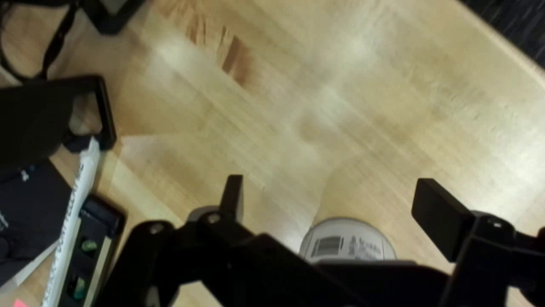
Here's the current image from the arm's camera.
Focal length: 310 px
<question>Does the spot at pixel (x=508, y=120) appear closer to the camera than the level at (x=87, y=255) in this picture?</question>
<answer>yes</answer>
<question>Does the can at (x=347, y=241) appear closer to the camera than the white stick at (x=70, y=226) in this picture?</question>
<answer>yes</answer>
<question>Does the spot at pixel (x=502, y=42) appear closer to the camera than the spot at pixel (x=276, y=200) in this picture?</question>
<answer>yes</answer>
<question>Does the spot at pixel (x=97, y=24) appear closer to the camera than the spot at pixel (x=421, y=250) in this picture?</question>
<answer>no</answer>
